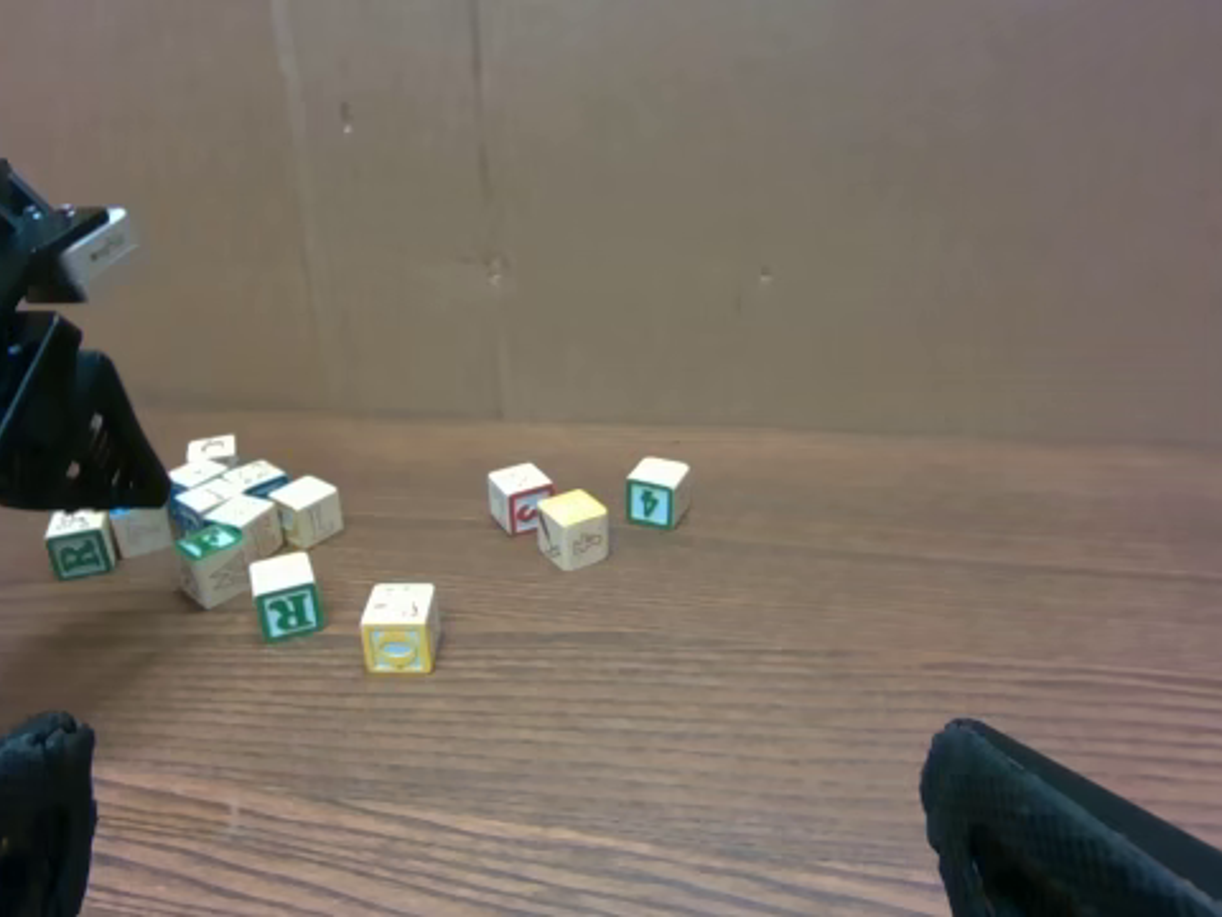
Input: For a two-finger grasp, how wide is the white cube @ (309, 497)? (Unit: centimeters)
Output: 3.6
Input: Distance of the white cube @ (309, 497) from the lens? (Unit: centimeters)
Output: 48.4
